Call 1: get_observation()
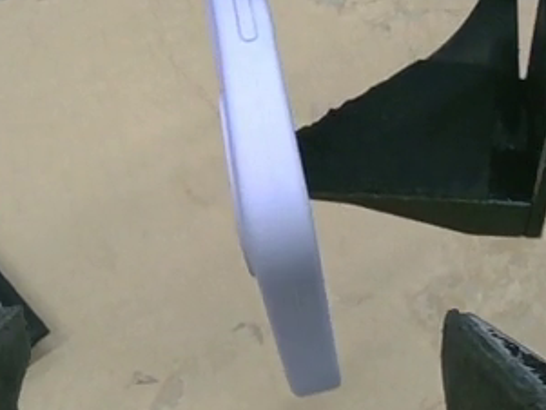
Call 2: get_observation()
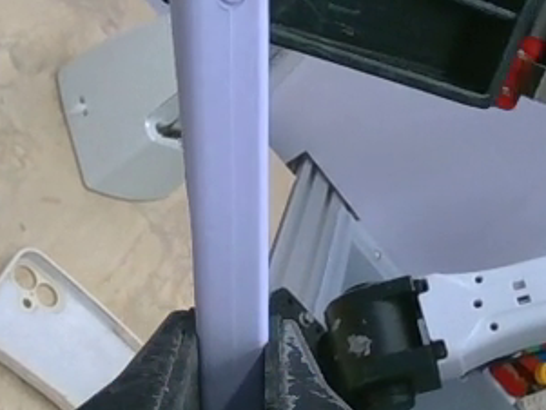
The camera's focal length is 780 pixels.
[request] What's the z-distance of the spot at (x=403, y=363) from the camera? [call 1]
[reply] 46.2 centimetres.
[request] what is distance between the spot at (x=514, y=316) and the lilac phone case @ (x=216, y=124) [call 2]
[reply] ~44.2 centimetres
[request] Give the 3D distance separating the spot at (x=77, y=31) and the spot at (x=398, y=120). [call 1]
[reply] 44.3 centimetres or so.
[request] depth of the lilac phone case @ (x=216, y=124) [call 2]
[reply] Approximately 10.9 centimetres.
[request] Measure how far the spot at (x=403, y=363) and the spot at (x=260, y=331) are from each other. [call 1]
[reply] Just about 8.7 centimetres.
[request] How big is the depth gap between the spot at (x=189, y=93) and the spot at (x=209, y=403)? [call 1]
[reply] Looks like 14.7 centimetres.
